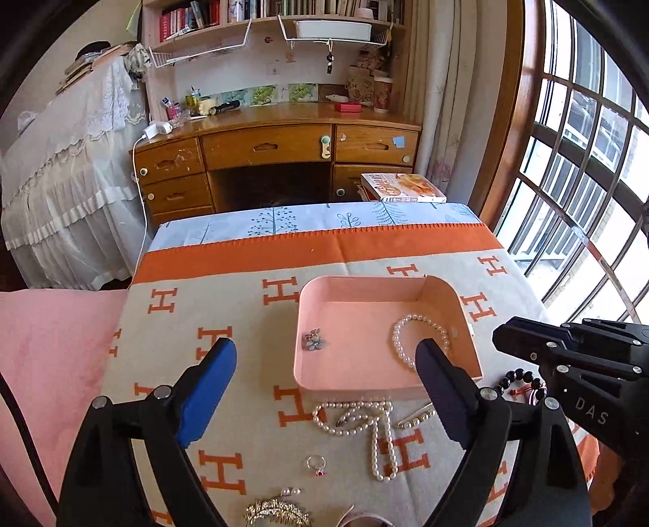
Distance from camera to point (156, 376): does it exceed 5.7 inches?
Yes.
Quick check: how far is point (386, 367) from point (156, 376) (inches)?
10.4 inches.
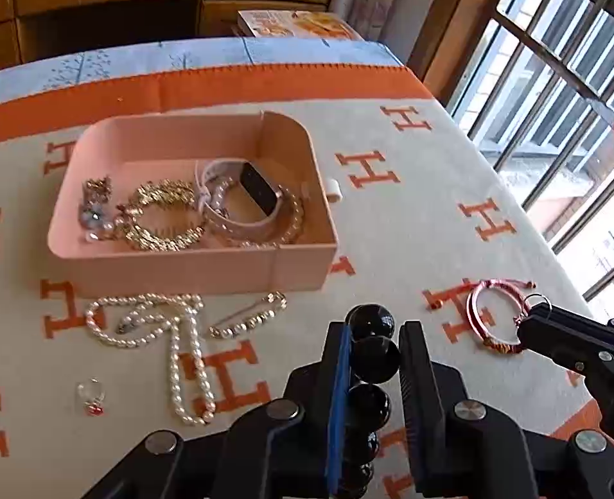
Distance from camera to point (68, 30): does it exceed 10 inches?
Yes.
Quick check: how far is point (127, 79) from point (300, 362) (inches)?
13.5 inches.
